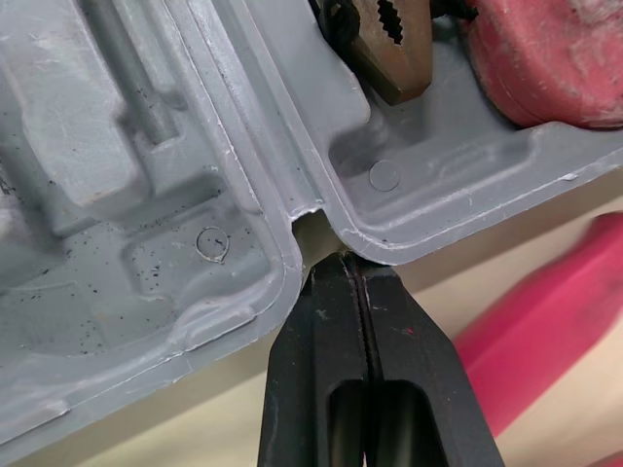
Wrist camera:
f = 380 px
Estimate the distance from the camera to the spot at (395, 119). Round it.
about 10 centimetres
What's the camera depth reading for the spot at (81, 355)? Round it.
about 10 centimetres
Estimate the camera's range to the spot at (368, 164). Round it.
about 10 centimetres
